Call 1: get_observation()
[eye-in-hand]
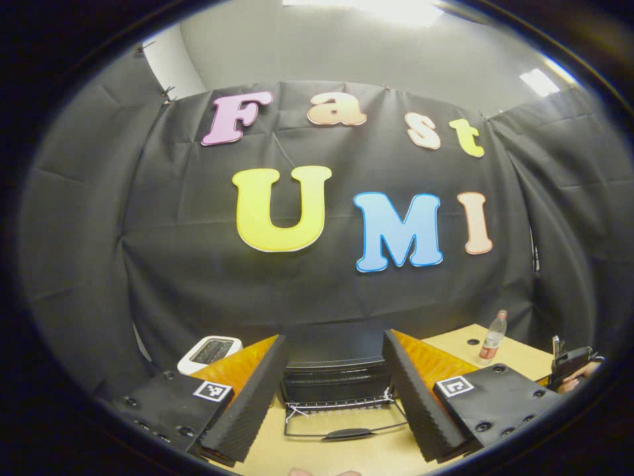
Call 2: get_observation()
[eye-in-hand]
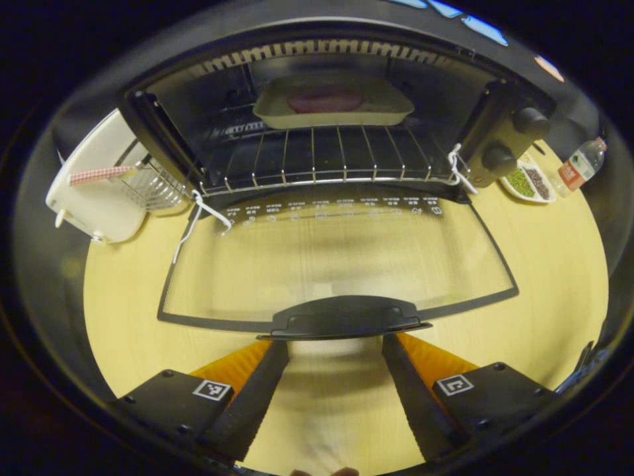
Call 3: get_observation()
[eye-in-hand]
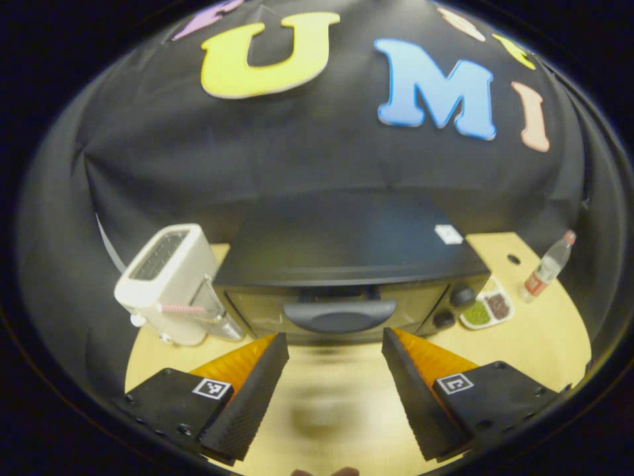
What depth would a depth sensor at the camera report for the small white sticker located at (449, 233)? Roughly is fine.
The camera is separated from the small white sticker located at (449, 233) by 23 centimetres.
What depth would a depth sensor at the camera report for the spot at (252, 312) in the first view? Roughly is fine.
Relative to the camera, the spot at (252, 312) in the first view sits at a depth of 67 centimetres.
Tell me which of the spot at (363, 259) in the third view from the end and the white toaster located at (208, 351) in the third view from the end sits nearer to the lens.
Of the spot at (363, 259) in the third view from the end and the white toaster located at (208, 351) in the third view from the end, the camera is closer to the white toaster located at (208, 351) in the third view from the end.
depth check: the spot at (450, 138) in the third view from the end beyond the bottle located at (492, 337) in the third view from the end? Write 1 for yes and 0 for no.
1
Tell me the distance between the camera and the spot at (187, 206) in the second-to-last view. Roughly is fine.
From where the picture was taken, the spot at (187, 206) in the second-to-last view is about 23 centimetres away.
